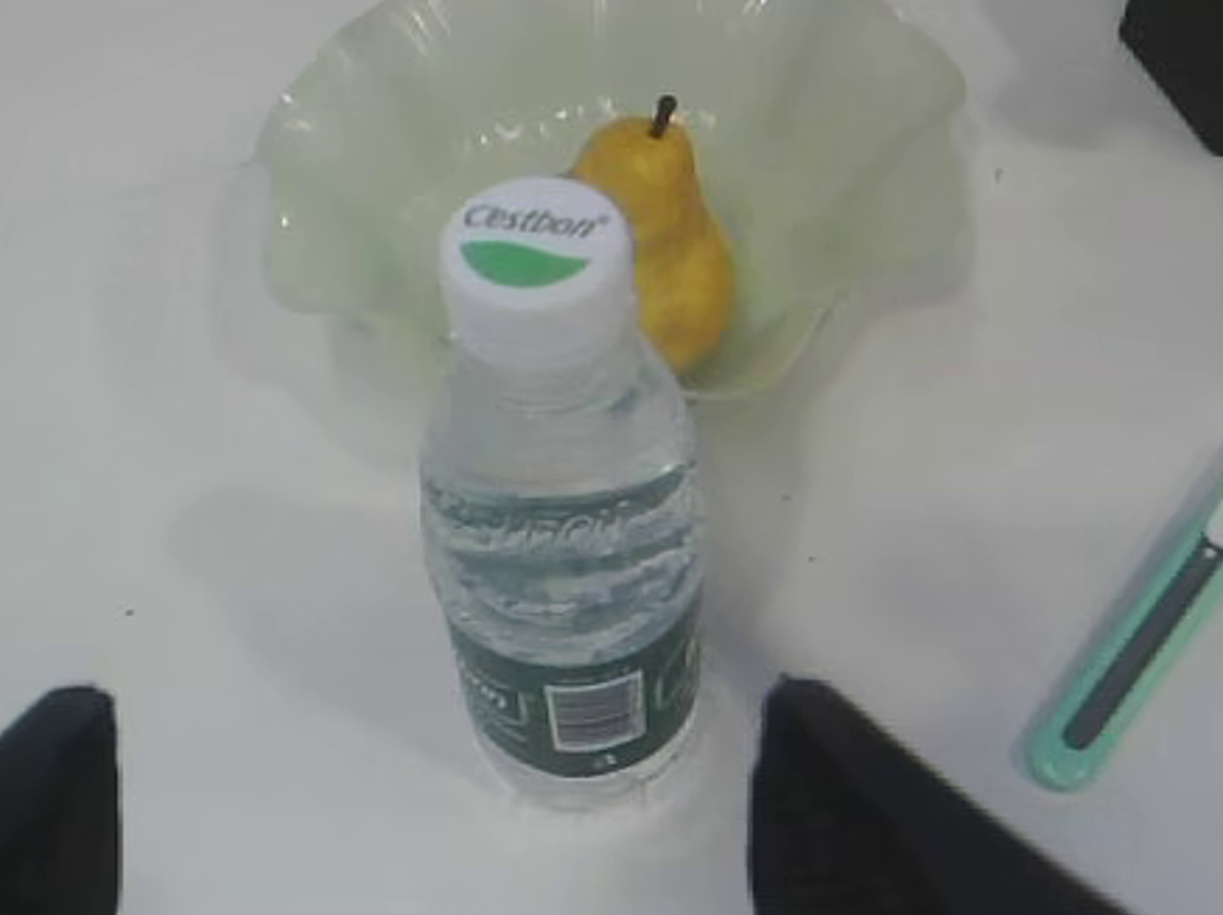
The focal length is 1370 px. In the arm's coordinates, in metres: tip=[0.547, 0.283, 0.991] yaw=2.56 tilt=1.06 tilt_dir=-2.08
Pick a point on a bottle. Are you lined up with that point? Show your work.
Bottle: pixel (566, 549)
Where the gripper would land if lowered vertically: below the picture
Offset right in the picture ≈ 0.013 m
Offset up in the picture ≈ 0.093 m
Picture right, in the arm's axes = (cos(yaw), sin(yaw)) = (cos(2.56), sin(2.56)) = (-0.836, 0.549)
Picture up, in the arm's axes = (-sin(yaw), cos(yaw)) = (-0.549, -0.836)
Move = offset right × picture right + offset up × picture up = 0.013 × (-0.836, 0.549) + 0.093 × (-0.549, -0.836) = (-0.062, -0.071) m
Target = tip + move = (0.547, 0.283) + (-0.062, -0.071) = (0.485, 0.212) m
Length of the move = √((-0.062)² + (-0.071)²) = 0.094 m
Lined up (within 0.02 m)? 0.094 ≥ 0.02, so no
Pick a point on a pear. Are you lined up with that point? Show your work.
Pear: pixel (670, 256)
Where the gripper would land if lowered vertically: below the picture
Offset right in the picture ≈ 0.048 m
Offset up in the picture ≈ 0.229 m
Picture right, in the arm's axes = (cos(yaw), sin(yaw)) = (cos(2.56), sin(2.56)) = (-0.836, 0.549)
Picture up, in the arm's axes = (-sin(yaw), cos(yaw)) = (-0.549, -0.836)
Move = offset right × picture right + offset up × picture up = 0.048 × (-0.836, 0.549) + 0.229 × (-0.549, -0.836) = (-0.166, -0.165) m
Target = tip + move = (0.547, 0.283) + (-0.166, -0.165) = (0.381, 0.118) m
Length of the move = √((-0.166)² + (-0.165)²) = 0.234 m
Lined up (within 0.02 m)? 0.234 ≥ 0.02, so no
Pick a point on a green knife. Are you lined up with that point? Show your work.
Green knife: pixel (1160, 630)
Where the gripper would land if lowered vertically: below the picture
Offset right in the picture ≈ 0.160 m
Offset up in the picture ≈ 0.130 m
Picture right, in the arm's axes = (cos(yaw), sin(yaw)) = (cos(2.56), sin(2.56)) = (-0.836, 0.549)
Picture up, in the arm's axes = (-sin(yaw), cos(yaw)) = (-0.549, -0.836)
Move = offset right × picture right + offset up × picture up = 0.160 × (-0.836, 0.549) + 0.130 × (-0.549, -0.836) = (-0.205, -0.021) m
Target = tip + move = (0.547, 0.283) + (-0.205, -0.021) = (0.342, 0.262) m
Length of the move = √((-0.205)² + (-0.021)²) = 0.206 m
Lined up (within 0.02 m)? 0.206 ≥ 0.02, so no
